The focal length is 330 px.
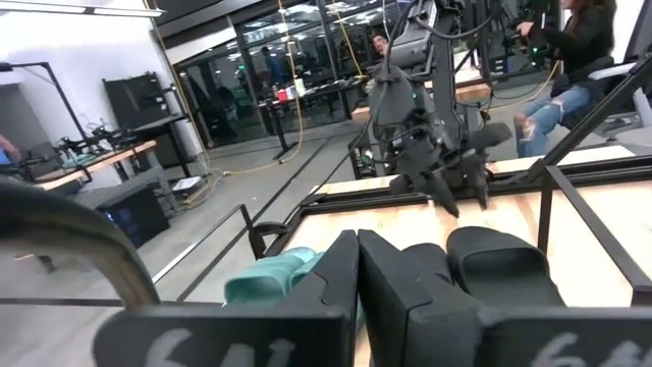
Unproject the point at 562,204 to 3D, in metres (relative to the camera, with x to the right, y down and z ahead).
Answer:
(0.438, 0.033, 0.610)

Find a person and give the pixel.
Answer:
(571,51)

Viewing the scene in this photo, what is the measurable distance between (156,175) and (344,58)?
113.95 inches

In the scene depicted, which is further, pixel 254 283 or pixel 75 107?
pixel 75 107

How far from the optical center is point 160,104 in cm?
392.5

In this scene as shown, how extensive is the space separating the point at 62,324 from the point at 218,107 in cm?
382.5

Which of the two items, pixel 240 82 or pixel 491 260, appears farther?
pixel 240 82

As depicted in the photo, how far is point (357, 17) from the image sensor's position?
4.425m

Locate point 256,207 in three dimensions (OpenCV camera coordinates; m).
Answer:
(-0.728, 0.208, 3.336)

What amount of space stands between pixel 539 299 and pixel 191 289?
222.0cm

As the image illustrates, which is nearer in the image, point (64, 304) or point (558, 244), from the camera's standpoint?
point (558, 244)

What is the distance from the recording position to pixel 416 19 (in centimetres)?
55.4

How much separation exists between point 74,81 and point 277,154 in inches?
101.88

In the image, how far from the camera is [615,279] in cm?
42.6

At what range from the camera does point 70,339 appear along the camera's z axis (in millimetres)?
2068

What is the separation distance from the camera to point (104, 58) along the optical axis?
160.82 inches

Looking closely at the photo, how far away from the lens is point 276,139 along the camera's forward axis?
5439mm

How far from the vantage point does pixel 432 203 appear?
0.745 metres
